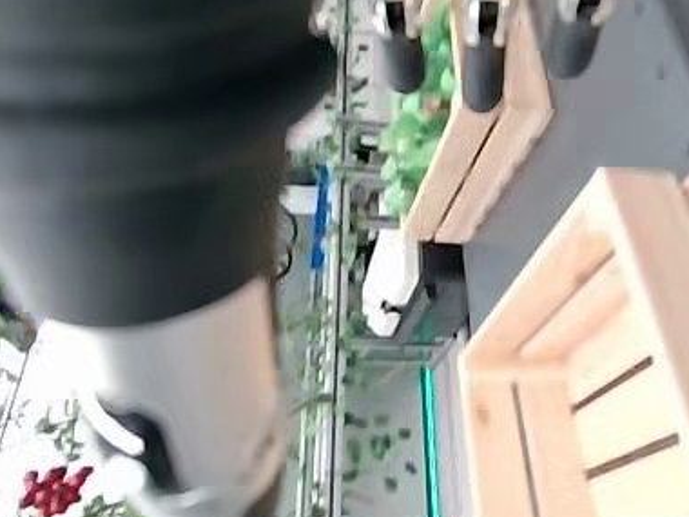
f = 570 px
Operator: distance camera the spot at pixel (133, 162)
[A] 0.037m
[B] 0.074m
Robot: B
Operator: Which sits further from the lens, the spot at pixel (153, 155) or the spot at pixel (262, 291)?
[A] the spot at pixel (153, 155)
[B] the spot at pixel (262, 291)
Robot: B
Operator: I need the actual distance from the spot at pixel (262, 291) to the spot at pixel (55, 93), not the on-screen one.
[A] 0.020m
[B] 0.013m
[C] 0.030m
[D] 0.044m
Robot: D
